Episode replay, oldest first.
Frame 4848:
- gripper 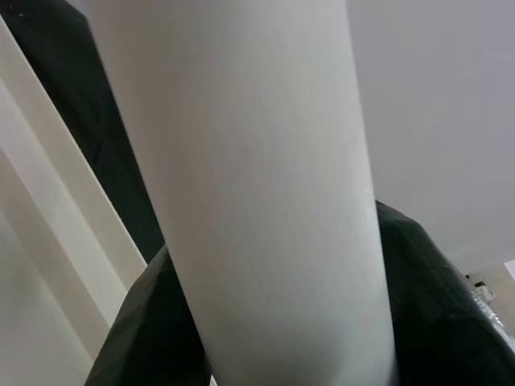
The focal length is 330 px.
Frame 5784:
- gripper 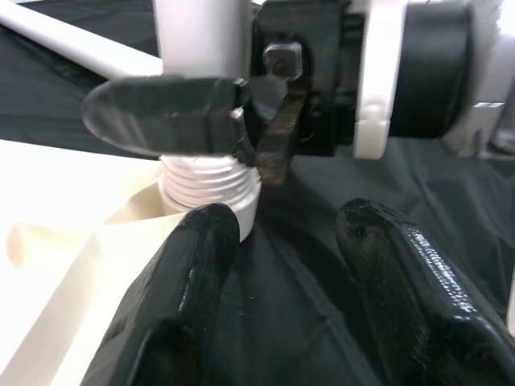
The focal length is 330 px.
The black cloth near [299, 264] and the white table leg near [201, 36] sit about 12 centimetres from each other.
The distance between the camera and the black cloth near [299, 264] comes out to 17 centimetres.
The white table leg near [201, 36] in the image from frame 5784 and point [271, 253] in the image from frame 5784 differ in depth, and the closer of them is the white table leg near [201, 36] in the image from frame 5784.
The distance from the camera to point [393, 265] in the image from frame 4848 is 6 centimetres.
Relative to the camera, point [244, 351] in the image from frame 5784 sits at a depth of 14 centimetres.
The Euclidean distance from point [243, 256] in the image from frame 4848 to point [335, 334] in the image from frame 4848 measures 2 centimetres.
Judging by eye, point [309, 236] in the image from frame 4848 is 5 centimetres from the camera.
